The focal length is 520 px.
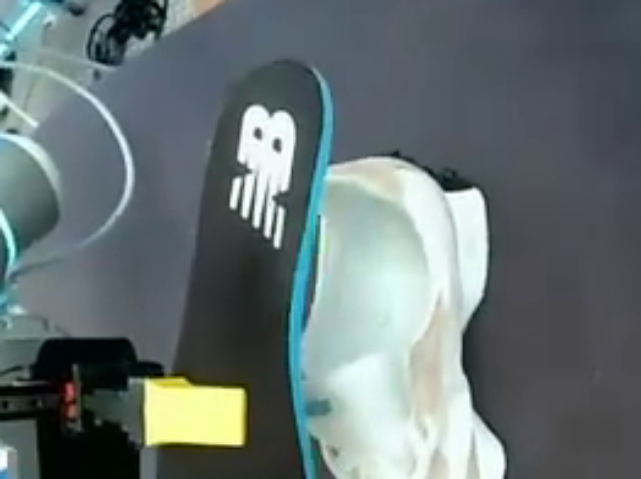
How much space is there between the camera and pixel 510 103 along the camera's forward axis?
35.0cm

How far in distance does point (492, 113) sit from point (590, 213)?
101 millimetres

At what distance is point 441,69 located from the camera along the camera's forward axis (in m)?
0.39

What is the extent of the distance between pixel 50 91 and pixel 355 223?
10.271ft

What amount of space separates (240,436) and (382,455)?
0.353 ft

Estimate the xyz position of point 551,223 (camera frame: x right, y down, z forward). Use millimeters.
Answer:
(157, -15, 323)

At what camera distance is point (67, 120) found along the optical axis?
2.659ft

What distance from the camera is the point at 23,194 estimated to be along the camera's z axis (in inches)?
14.52

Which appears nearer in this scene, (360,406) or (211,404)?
(211,404)

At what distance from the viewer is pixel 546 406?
0.989 ft

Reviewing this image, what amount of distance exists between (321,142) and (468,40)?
0.27 meters

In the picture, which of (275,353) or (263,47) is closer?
(275,353)

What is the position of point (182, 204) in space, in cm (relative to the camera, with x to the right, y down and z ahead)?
(-15.3, -4.1, 56.5)

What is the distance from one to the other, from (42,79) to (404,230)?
336.3 centimetres

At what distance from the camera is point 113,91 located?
710 millimetres

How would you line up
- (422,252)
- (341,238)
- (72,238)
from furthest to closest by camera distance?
(72,238) > (341,238) > (422,252)

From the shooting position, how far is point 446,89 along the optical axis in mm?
384

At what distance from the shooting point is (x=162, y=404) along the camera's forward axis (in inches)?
6.97

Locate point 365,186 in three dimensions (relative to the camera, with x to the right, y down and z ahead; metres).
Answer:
(0.025, -0.028, 0.280)

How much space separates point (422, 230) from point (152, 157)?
1.425ft

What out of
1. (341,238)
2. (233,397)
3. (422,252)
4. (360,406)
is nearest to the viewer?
(233,397)

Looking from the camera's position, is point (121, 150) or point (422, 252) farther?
point (121, 150)

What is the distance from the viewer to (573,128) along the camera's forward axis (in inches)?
12.58
